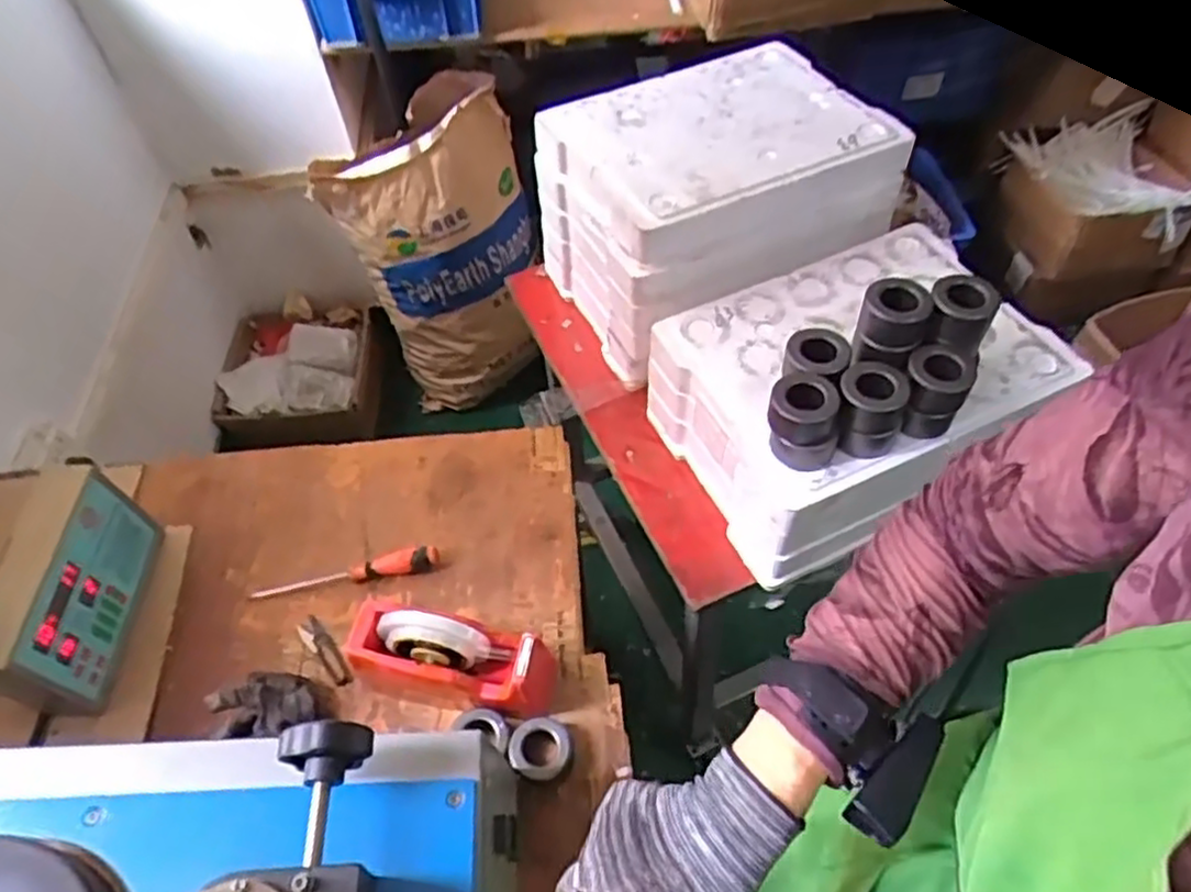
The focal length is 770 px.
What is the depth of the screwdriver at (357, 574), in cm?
90.8
